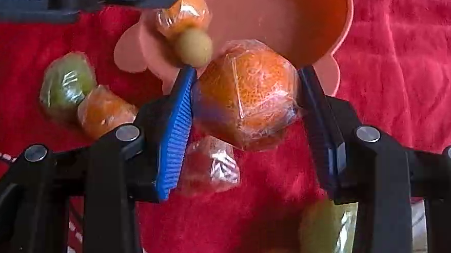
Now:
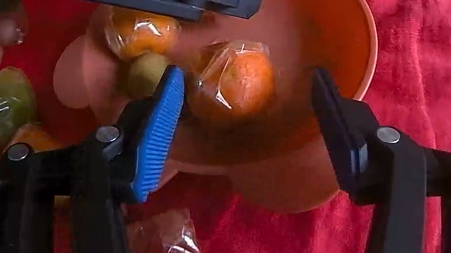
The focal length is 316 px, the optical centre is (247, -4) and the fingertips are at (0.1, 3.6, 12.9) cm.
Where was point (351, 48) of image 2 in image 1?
[337, 17]
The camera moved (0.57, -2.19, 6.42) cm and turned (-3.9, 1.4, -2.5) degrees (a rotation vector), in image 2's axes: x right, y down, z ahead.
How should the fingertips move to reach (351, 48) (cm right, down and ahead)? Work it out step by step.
Same point in image 1: (337, 17)
Lens distortion: small
Without the rotation = (337, 17) rotated by (3.9, -1.4, 2.5) degrees = (328, -1)
Disparity in y = -1 - 48 = -49 px
Pixels from centre = -1 - (-4) = 3 px
Depth = (focal length * move down - pixels from centre * move ahead) / disparity = (316 * (-2.19) - 3 * 6.42) / (-49) = (-692.04 - 19.26) / (-49) = -711.3 / (-49) = 14.5 cm
Right of the camera ≈ 5.0 cm
Down from the camera ≈ 2.6 cm
From the fingertips = (right, down, depth) - fingertips = (5.0, 2.6, 14.5) - (0.1, 3.6, 12.9) = (4.9, -1.0, 1.6) cm
Would the fingertips close on that exact spot? no
